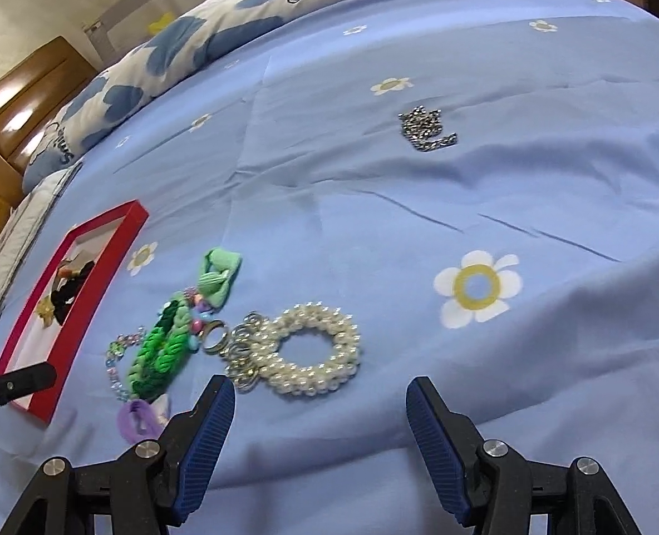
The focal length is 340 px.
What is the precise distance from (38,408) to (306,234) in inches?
12.02

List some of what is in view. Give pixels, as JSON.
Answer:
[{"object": "silver chain", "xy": [427, 128]}, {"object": "pearl bracelet", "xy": [316, 351]}]

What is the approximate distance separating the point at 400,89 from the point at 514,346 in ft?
1.018

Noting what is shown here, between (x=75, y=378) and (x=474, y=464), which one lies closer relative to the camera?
(x=474, y=464)

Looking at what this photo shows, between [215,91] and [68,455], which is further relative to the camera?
[215,91]

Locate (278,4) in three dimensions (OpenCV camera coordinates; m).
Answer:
(-0.123, -0.688, 0.687)

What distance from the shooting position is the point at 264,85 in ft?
1.643

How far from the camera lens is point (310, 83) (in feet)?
1.434

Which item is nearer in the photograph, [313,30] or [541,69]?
[541,69]

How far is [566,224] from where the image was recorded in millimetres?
166

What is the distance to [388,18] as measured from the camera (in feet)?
1.777

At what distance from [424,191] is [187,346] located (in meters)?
0.197

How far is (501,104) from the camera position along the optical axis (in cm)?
26.9

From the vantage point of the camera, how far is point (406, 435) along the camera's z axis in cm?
13.1

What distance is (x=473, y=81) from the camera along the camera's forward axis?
30.8 centimetres

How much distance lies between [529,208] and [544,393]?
0.115 meters

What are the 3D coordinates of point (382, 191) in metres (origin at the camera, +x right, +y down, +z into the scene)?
(0.039, -0.056, 0.246)

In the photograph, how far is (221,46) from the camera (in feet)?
2.494
